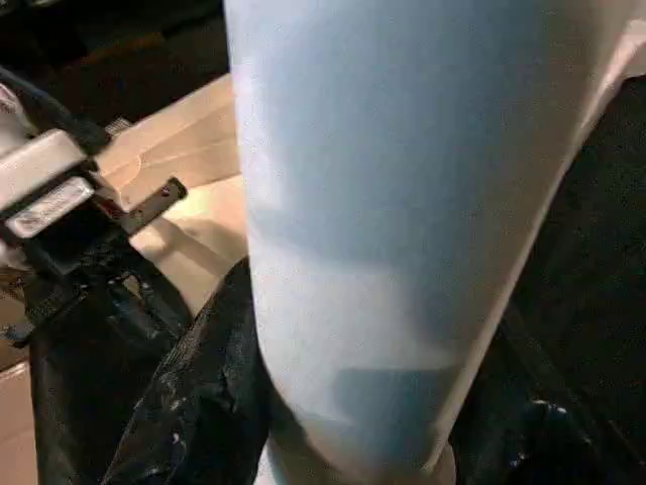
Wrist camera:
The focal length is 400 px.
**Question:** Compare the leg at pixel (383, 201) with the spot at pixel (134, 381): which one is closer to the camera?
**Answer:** The leg at pixel (383, 201)

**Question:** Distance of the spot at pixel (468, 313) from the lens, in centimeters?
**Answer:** ~5.6 centimeters

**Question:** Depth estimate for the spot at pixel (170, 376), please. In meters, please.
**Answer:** ~0.062 meters

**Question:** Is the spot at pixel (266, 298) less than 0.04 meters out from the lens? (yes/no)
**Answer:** No

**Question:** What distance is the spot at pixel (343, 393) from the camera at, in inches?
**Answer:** ~2.6 inches

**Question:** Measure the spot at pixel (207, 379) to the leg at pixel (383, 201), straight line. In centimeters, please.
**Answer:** ~3.9 centimeters

